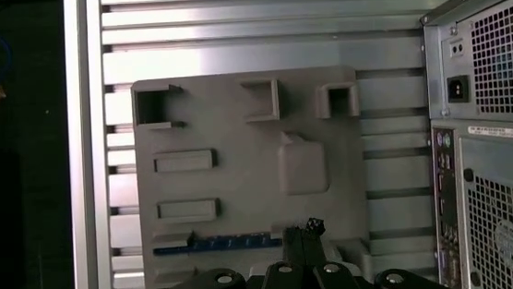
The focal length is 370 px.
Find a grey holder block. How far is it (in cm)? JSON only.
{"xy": [338, 99], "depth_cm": 34.4}
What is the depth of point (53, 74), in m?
1.149
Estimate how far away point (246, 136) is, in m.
0.350
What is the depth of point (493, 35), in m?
0.274
